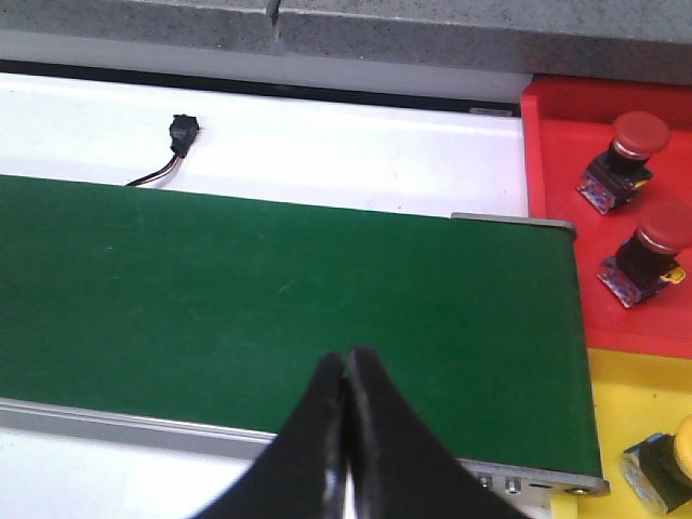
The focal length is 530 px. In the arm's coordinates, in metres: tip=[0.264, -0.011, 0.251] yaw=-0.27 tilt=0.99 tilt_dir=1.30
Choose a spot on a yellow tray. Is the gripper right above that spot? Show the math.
Yellow tray: pixel (638, 401)
Going straight down, the gripper lands: below the image
Gap right in the image ≈ 0.181 m
Gap up in the image ≈ 0.080 m
Image right, in the arm's axes = (cos(yaw), sin(yaw)) = (cos(-0.27), sin(-0.27)) = (0.964, -0.267)
Image up, in the arm's axes = (-sin(yaw), cos(yaw)) = (0.267, 0.964)
Move = gap right × image right + gap up × image up = 0.181 × (0.964, -0.267) + 0.080 × (0.267, 0.964) = (0.196, 0.029) m
Target = tip + move = (0.264, -0.011) + (0.196, 0.029) = (0.460, 0.018) m
Distance to move = √(0.196² + 0.029²) = 0.198 m
Lined up (within 0.02 m)? 0.198 ≥ 0.02, so no
